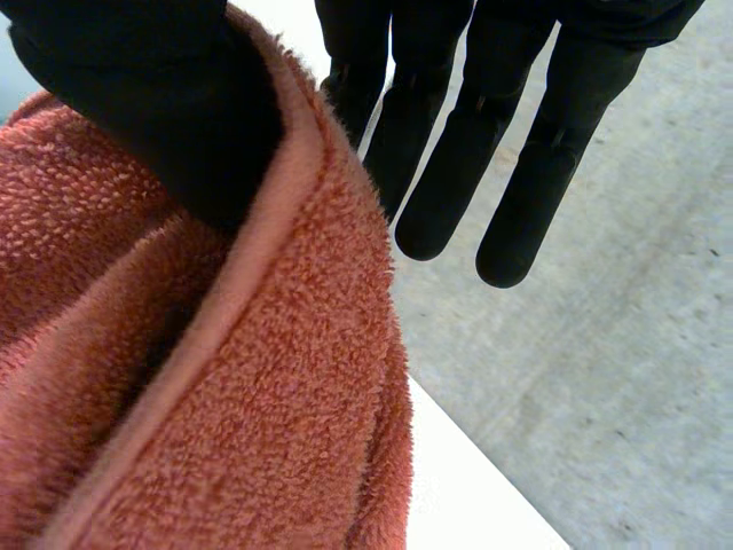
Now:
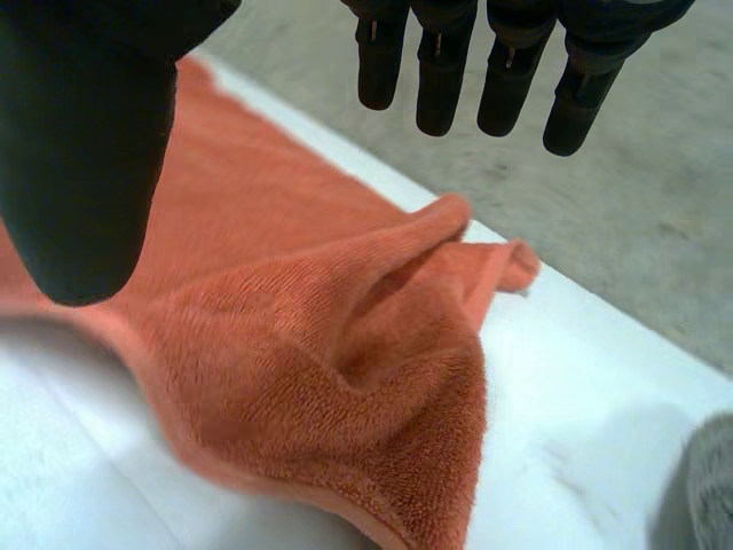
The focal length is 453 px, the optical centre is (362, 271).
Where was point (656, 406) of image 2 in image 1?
out of view
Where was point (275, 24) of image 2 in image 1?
[417, 310]
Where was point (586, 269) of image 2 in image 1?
out of view
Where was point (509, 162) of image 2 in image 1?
[636, 526]
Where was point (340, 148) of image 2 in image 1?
[462, 452]
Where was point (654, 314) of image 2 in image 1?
out of view
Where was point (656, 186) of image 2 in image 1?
out of view
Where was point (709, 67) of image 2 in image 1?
out of view
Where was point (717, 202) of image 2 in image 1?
out of view
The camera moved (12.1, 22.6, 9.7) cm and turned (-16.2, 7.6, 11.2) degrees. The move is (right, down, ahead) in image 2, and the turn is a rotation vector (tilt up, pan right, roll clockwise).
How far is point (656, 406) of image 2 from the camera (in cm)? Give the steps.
In image 1: out of view, so can't triangulate
Depth by eye ≈ 35.0 cm
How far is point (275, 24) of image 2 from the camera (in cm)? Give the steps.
In image 1: (417, 310)
Lens distortion: small
Corrected for the turn = (417, 310) rotated by (16.2, -7.6, -11.2) degrees = (351, 176)
Shift in y = 176 − 24 = 152 px
Pixels from centre = 176 − 271 = -95 px
Depth = (focal length × move down − pixels from centre × move ahead) / shift = (453 × 22.6 − (-95) × 9.7) / 152 = (10237.8 − (-921.5)) / 152 = 11159.3 / 152 = 73.4 cm
